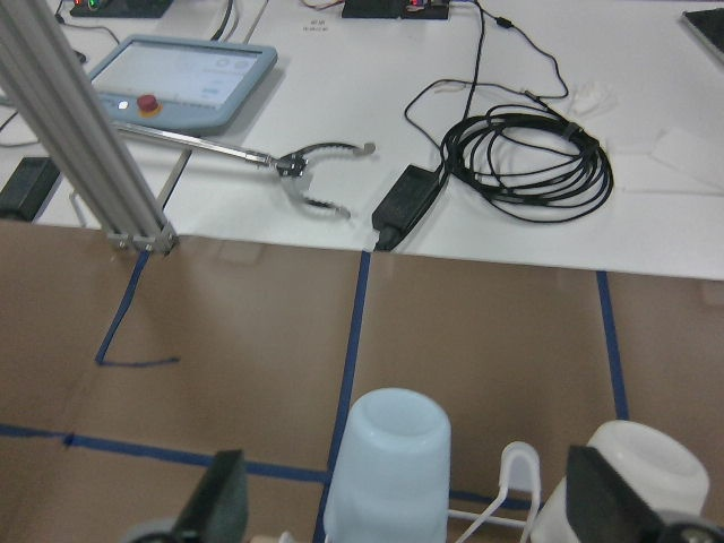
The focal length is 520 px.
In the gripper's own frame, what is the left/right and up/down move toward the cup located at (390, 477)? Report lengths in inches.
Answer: Right 0.1 inches, down 2.5 inches
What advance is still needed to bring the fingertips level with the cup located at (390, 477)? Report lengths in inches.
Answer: Roughly 4.7 inches
